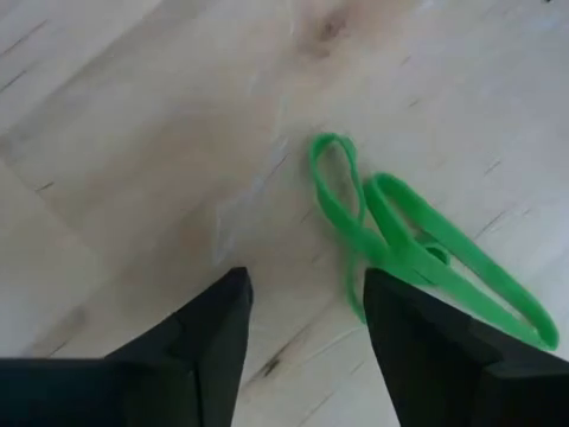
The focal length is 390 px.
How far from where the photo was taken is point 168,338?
0.06m

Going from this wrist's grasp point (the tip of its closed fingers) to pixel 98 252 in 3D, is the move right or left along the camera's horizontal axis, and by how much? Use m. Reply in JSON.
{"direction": "left", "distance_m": 0.052}

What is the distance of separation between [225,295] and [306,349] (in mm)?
43

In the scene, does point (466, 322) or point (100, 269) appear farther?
point (100, 269)

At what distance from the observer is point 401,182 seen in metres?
0.11

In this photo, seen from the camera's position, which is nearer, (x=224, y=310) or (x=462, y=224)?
(x=224, y=310)

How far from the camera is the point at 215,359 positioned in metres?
0.07

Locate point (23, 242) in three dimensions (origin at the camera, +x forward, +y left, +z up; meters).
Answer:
(0.094, 0.067, -0.007)

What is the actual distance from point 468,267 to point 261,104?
78 mm

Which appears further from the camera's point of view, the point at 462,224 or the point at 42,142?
the point at 462,224

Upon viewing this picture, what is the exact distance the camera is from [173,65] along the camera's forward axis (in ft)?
0.31

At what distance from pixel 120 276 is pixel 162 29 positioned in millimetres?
64

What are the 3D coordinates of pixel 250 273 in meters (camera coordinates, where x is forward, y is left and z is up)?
(0.107, 0.010, -0.017)

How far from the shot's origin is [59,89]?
0.295 feet

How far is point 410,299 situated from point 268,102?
0.06m

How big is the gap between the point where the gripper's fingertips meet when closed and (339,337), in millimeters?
23

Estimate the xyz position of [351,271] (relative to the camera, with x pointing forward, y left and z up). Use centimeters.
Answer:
(11.3, -1.9, -1.7)

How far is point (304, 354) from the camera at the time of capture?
0.11m

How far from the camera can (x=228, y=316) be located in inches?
3.17

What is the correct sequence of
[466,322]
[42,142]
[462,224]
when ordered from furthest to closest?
[462,224]
[42,142]
[466,322]

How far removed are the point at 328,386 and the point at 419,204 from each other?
0.200 ft

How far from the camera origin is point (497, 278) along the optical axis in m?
0.12

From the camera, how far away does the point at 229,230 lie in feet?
0.34

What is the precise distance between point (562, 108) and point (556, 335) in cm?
7.2

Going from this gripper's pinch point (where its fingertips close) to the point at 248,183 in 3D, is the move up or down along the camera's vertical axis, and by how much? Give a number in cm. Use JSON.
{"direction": "up", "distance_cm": 2.8}

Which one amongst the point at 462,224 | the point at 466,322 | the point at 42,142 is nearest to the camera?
the point at 466,322

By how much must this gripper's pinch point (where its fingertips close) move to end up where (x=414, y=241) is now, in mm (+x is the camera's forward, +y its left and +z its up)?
(3, -34, 12)
